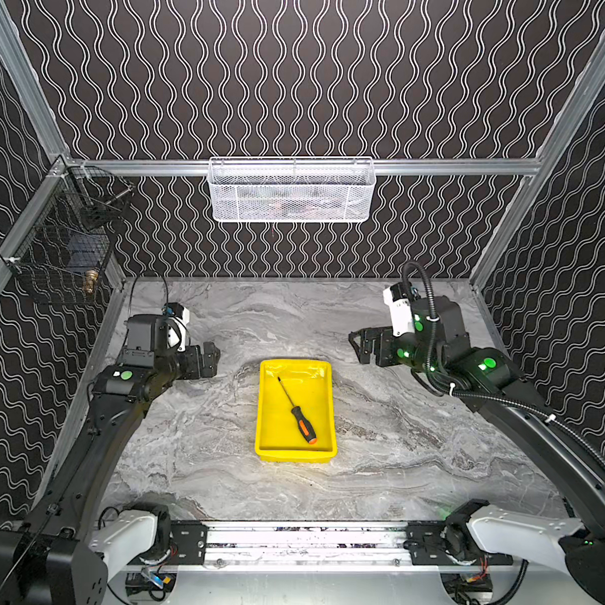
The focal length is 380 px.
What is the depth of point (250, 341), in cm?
107.9
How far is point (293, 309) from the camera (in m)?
1.158
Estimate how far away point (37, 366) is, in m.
0.862
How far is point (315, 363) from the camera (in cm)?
94.7
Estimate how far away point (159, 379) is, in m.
0.586
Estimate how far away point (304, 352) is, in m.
1.054
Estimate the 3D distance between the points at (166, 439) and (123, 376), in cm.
41.1
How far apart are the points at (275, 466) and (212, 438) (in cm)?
16.4
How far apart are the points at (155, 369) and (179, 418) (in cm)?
37.6
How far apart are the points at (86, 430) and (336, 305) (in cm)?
82.2
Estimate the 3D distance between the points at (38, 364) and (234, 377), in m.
0.460
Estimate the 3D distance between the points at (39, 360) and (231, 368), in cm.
45.2
